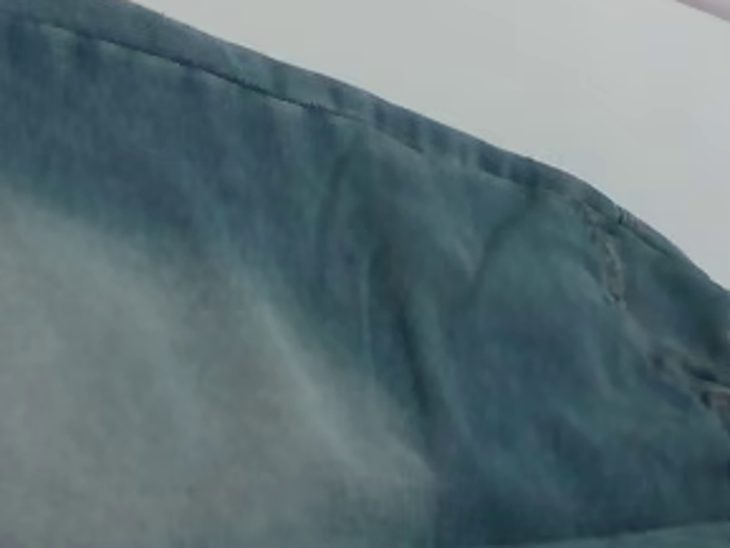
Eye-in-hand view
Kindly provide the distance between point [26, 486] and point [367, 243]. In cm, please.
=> Approximately 15 centimeters.
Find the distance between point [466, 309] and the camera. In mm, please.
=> Its depth is about 429 millimeters.
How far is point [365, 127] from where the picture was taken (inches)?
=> Roughly 18 inches from the viewpoint.
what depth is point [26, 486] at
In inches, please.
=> Point [26, 486] sits about 11 inches away.
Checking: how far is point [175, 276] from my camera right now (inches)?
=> Somewhere near 14 inches.
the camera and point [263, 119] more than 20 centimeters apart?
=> yes
